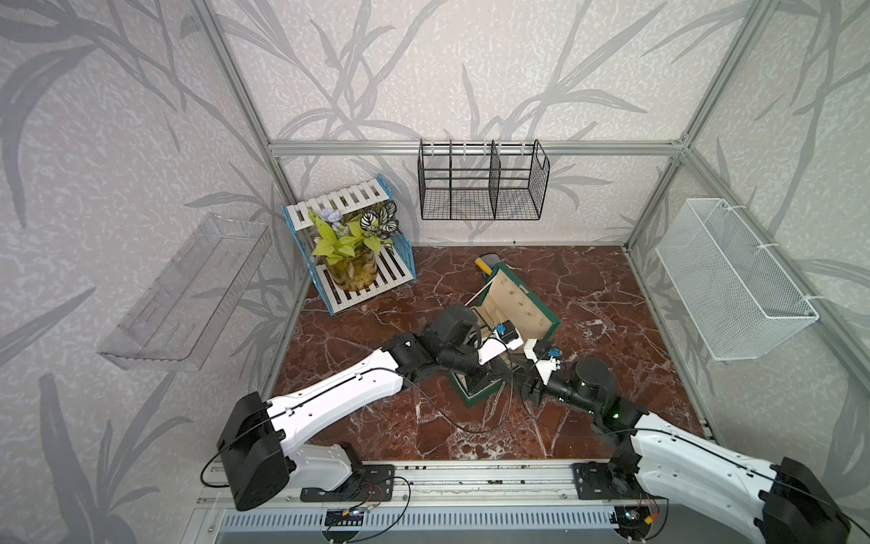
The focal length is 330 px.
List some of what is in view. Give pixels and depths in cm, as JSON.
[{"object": "green jewelry box beige lining", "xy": [510, 313], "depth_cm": 90.1}, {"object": "yellow handled brush", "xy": [485, 262], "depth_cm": 115.4}, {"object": "black wire basket", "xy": [458, 182], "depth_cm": 107.5}, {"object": "white blue slatted crate", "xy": [351, 244], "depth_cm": 89.3}, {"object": "white mesh basket", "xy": [741, 302], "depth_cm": 64.5}, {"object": "aluminium base rail", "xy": [499, 502], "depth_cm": 73.5}]
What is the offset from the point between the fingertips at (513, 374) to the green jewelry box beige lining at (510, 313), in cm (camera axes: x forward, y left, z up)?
20.7, -2.8, 10.1
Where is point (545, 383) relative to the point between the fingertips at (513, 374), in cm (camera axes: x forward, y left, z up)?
-2.5, -6.1, -1.1
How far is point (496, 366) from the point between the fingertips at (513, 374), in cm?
8.8
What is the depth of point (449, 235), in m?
1.248
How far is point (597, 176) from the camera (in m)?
1.066
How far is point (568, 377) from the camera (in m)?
0.681
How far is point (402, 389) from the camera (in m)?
0.538
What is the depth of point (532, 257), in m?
1.193
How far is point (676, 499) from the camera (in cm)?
57.8
